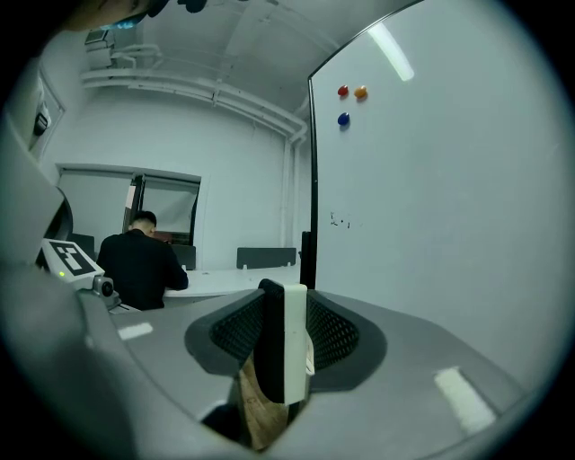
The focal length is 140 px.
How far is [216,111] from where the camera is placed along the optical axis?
56.58 inches

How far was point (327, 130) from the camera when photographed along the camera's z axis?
0.272m

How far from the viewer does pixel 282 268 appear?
66.61 inches

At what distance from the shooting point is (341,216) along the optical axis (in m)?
0.236

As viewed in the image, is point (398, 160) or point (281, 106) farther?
point (281, 106)

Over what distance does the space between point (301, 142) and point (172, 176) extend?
1.920m

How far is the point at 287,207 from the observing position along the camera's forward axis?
6.364ft

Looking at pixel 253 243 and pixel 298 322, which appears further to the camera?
pixel 253 243

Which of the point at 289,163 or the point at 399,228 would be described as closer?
the point at 399,228

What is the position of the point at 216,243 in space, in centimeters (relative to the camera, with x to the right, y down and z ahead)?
(-80.0, 18.0, 143.1)

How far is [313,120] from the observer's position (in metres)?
0.318

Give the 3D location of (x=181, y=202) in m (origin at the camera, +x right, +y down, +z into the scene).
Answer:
(-1.344, -0.321, 1.443)

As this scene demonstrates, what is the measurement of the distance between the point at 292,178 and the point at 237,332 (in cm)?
214.8

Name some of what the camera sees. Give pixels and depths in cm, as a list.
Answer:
- black-and-white eraser [284,340]: 9.0 cm

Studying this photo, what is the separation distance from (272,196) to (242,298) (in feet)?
6.052

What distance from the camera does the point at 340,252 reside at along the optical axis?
23.3cm

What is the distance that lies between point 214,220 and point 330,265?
1.506 m

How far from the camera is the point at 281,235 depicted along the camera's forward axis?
1875 mm
